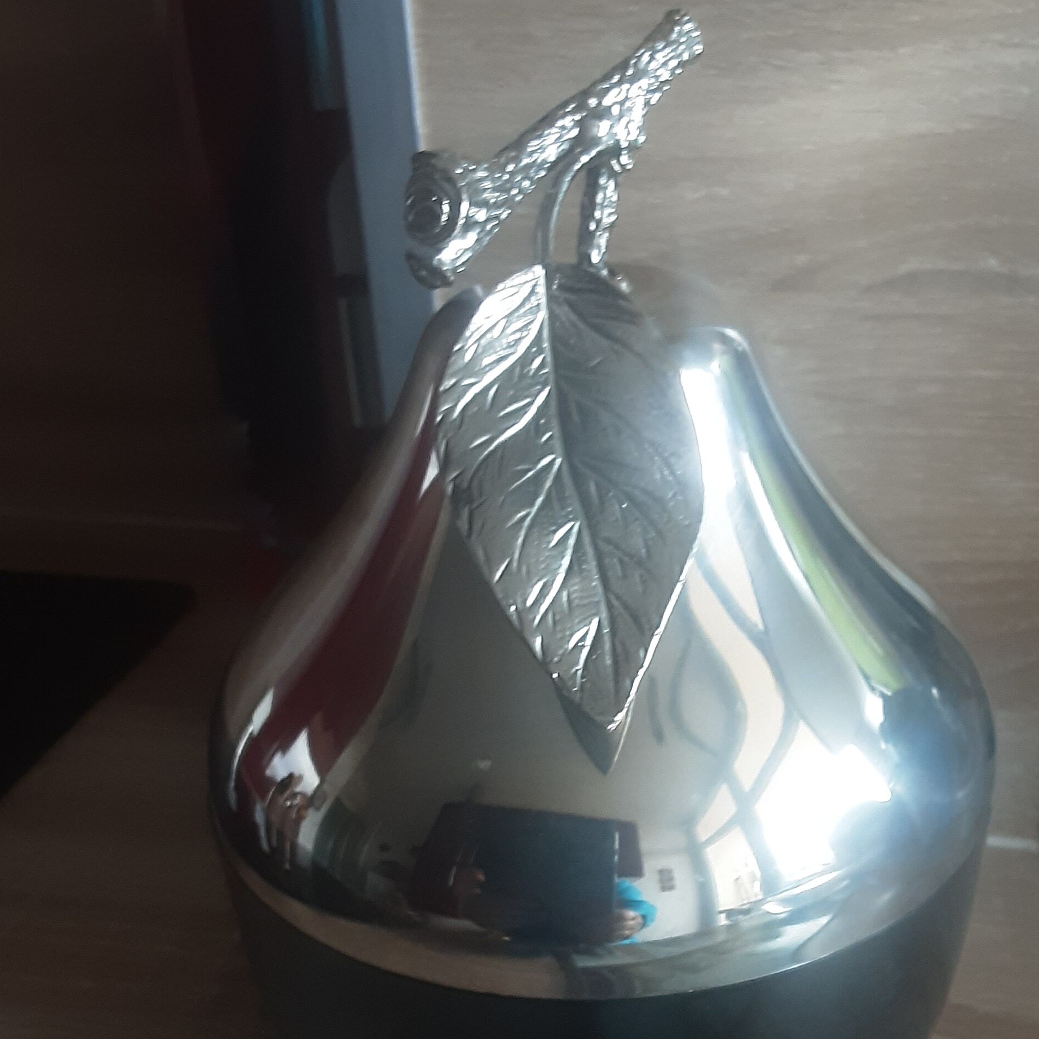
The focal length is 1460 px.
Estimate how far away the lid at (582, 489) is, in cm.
26.2
